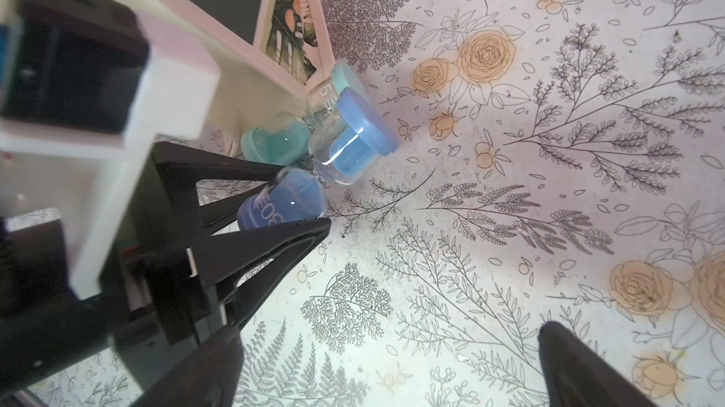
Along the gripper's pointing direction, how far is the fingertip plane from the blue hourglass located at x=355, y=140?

4.7 in forward.

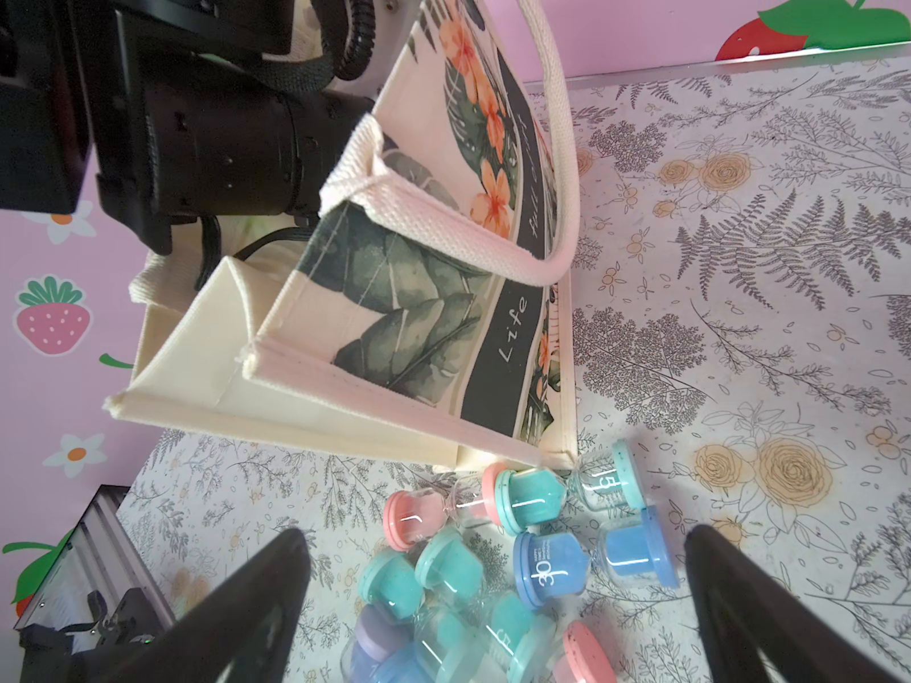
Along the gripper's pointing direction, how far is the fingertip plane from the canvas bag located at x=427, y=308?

3.8 in forward.

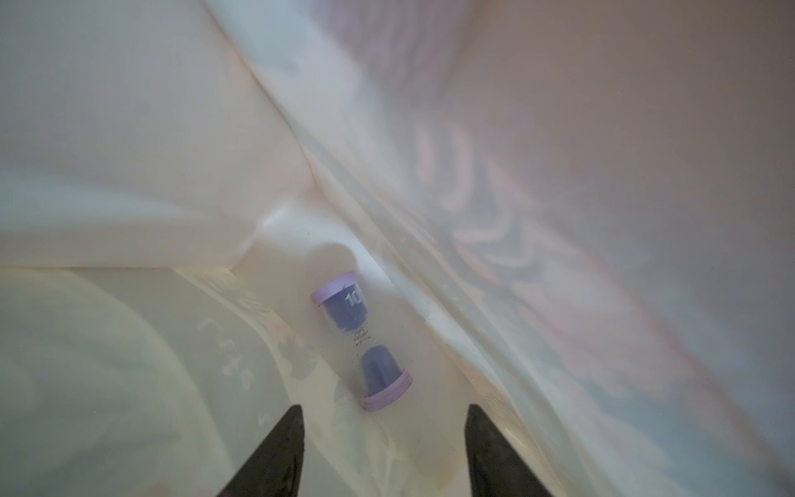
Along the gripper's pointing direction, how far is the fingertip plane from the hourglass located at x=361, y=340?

5.0 in forward.

